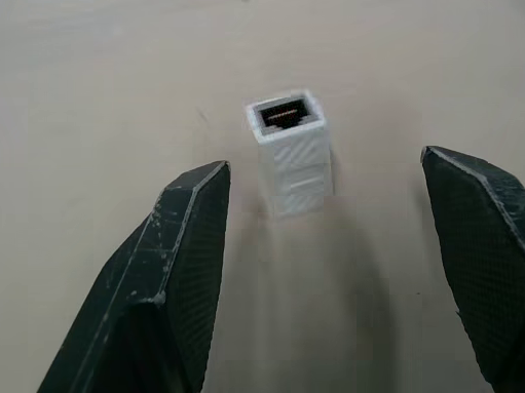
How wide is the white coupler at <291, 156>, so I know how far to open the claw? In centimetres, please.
about 1.9 centimetres
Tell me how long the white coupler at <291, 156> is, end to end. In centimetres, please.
about 3.5 centimetres
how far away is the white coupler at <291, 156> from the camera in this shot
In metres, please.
about 0.108 metres
